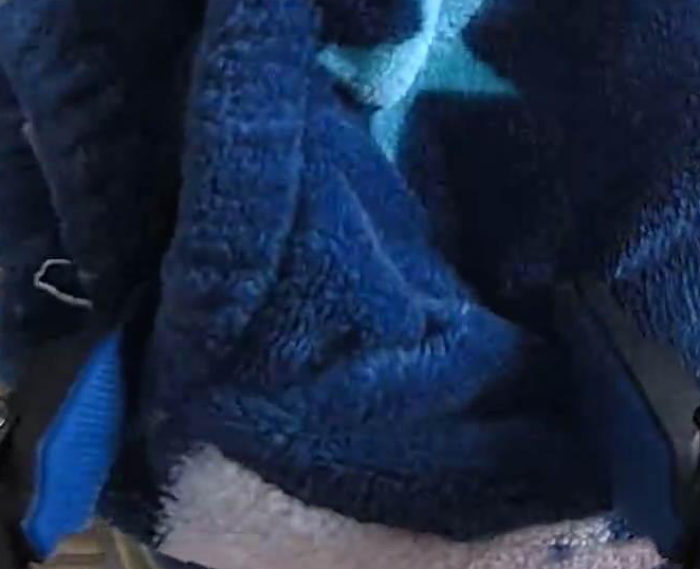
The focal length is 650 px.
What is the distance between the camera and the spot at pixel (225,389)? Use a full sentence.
The range from the camera to the spot at pixel (225,389) is 9.3 cm.

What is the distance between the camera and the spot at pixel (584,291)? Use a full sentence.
Measured from the camera, the spot at pixel (584,291) is 10.4 cm away.

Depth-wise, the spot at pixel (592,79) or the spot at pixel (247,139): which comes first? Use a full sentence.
In the depth comparison of the spot at pixel (592,79) and the spot at pixel (247,139), the closer one is the spot at pixel (247,139).

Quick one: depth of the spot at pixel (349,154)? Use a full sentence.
From where the picture was taken, the spot at pixel (349,154) is about 9.8 cm away.

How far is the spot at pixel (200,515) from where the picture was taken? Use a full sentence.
The distance from the camera to the spot at pixel (200,515) is 9.5 cm.

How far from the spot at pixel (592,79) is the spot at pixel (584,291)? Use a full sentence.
The segment joining the spot at pixel (584,291) and the spot at pixel (592,79) has a length of 4.2 cm.

